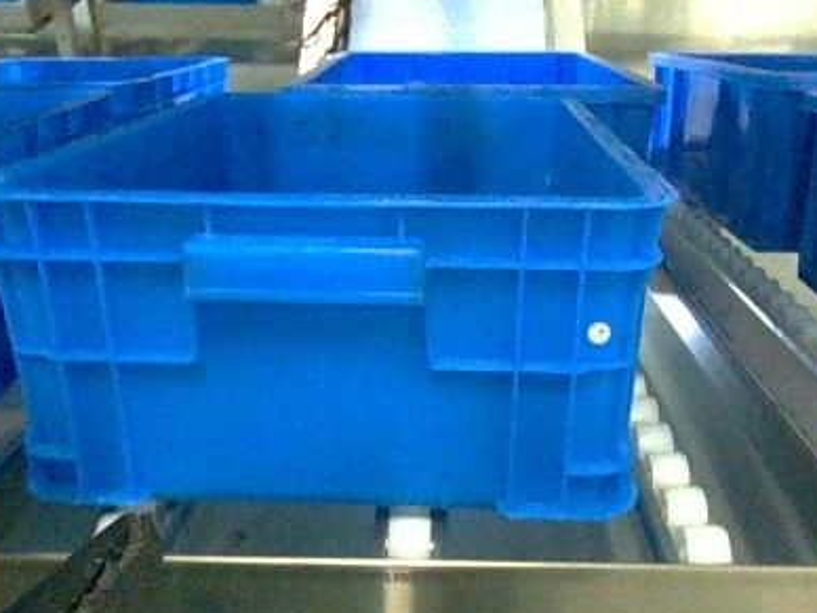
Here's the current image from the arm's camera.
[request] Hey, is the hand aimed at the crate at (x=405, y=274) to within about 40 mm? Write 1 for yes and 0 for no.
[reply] 0
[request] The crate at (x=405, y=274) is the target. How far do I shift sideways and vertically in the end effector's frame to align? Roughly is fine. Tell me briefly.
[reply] Move 21 mm to the left and 79 mm down.
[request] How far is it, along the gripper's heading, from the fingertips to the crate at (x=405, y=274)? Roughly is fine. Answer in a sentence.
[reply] For the fingertips to be even with the crate at (x=405, y=274), the arm must advance 251 mm.
